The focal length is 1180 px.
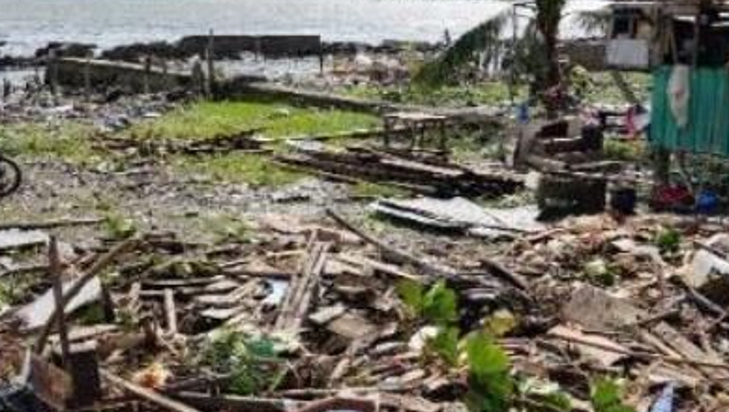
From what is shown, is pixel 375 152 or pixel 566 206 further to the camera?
pixel 375 152

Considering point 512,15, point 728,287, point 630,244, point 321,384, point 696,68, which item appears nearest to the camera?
point 321,384

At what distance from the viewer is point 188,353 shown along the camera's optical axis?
910cm

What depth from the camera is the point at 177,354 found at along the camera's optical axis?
908 centimetres

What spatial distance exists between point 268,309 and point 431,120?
13782 mm

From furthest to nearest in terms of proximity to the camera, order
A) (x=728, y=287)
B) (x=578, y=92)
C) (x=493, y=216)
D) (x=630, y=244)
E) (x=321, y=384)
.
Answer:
(x=578, y=92)
(x=493, y=216)
(x=630, y=244)
(x=728, y=287)
(x=321, y=384)

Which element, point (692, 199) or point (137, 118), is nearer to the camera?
point (692, 199)

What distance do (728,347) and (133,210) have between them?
9.44 metres

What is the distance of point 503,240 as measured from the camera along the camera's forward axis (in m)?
14.7

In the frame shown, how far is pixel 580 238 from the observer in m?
13.6

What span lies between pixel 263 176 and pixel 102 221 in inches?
174

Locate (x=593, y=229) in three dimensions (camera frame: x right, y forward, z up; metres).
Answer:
(2.75, 14.22, -0.28)

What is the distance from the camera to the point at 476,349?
25.2ft

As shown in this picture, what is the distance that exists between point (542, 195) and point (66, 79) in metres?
29.1

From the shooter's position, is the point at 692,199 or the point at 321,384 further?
the point at 692,199

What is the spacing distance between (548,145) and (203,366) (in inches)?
515

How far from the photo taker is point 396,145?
2293cm

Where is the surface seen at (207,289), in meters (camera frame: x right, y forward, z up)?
(-1.51, 11.30, -0.80)

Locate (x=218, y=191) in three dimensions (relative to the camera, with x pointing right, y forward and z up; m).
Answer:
(-2.27, 18.28, 0.22)

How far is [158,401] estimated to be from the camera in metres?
7.47

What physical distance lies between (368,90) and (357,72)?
9.12 metres

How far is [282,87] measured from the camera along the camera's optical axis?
32.7 m

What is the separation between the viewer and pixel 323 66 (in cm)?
5120
